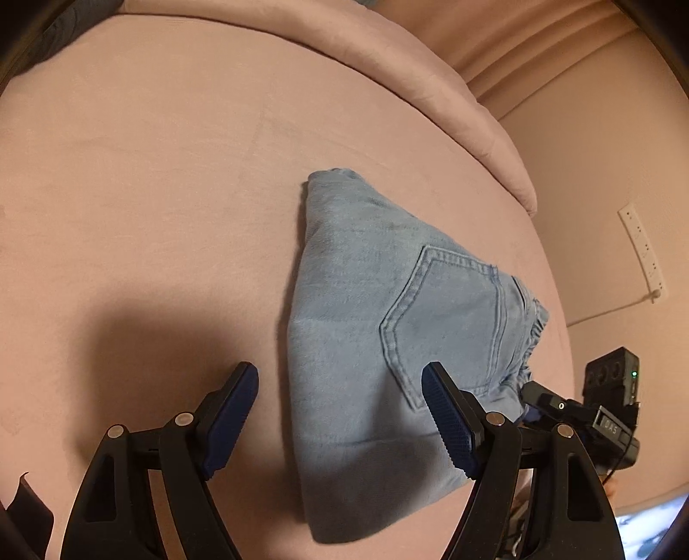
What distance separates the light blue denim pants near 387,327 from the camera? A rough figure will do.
0.13 meters

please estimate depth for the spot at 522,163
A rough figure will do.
0.56 meters

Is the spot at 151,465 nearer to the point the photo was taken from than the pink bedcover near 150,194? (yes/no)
Yes

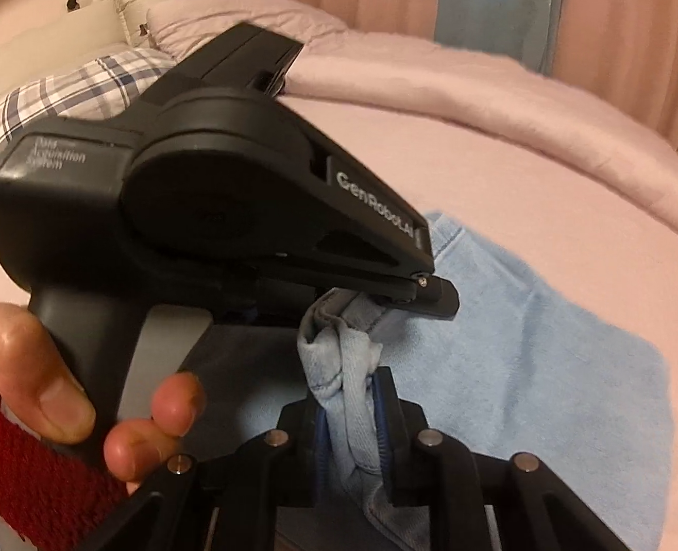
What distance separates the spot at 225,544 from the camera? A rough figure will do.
0.04 meters

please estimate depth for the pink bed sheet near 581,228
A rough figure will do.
0.25 meters

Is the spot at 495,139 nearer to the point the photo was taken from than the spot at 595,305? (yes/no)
No

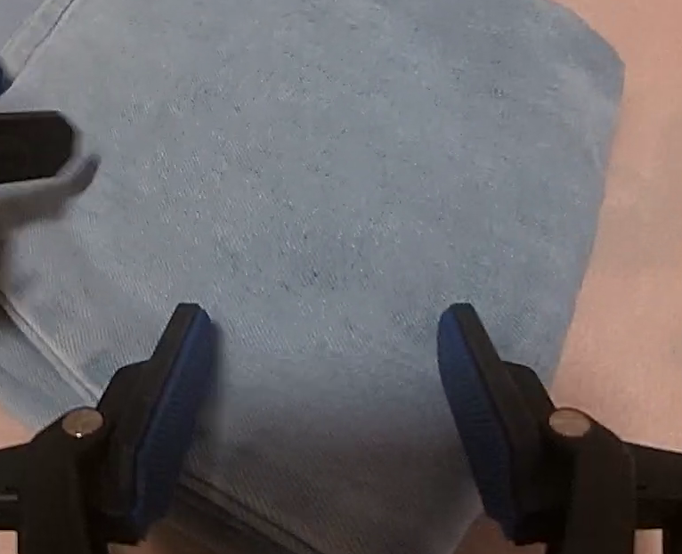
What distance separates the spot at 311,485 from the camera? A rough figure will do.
0.11 meters

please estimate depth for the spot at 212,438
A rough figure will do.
0.12 meters

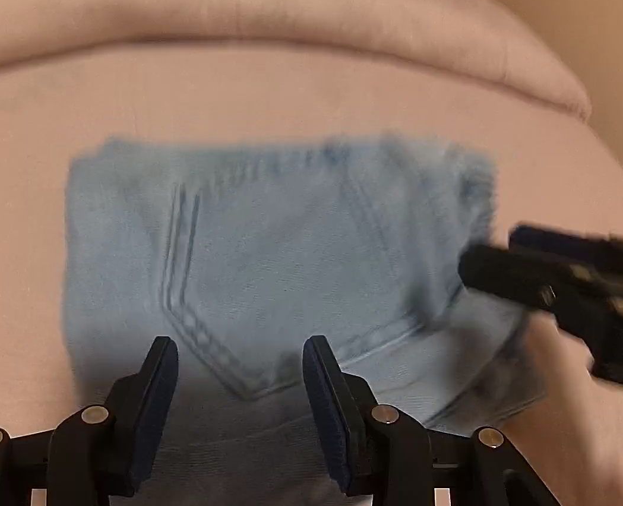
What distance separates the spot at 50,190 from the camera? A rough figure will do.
0.17 meters

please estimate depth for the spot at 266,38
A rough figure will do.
0.32 meters

